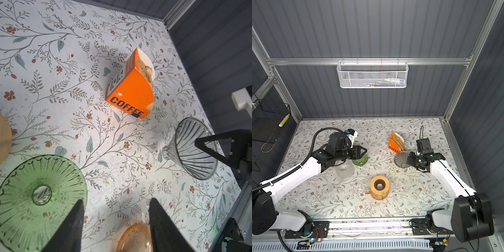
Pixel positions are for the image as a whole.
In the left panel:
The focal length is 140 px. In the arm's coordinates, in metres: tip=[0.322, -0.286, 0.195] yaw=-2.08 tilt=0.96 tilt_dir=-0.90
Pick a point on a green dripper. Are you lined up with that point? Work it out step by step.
Green dripper: at (39, 194)
Where the gripper would land if lowered vertically: (63, 197)
Gap right in the image ≈ -0.038 m
Gap up in the image ≈ 0.006 m
Image right, in the arm's axes = (cos(yaw), sin(yaw)) = (cos(-2.08), sin(-2.08)) = (-0.487, -0.873)
Image up, in the arm's axes = (-sin(yaw), cos(yaw)) = (0.873, -0.487)
Move = gap right × image right + gap up × image up = -0.038 × (-0.487, -0.873) + 0.006 × (0.873, -0.487) = (0.024, 0.030) m
New position = tip + move = (0.322, -0.286) + (0.024, 0.030) = (0.346, -0.256) m
Distance to move = √(0.024² + 0.030²) = 0.038 m
Lined up (within 0.02 m)? 0.038 ≥ 0.02, so no
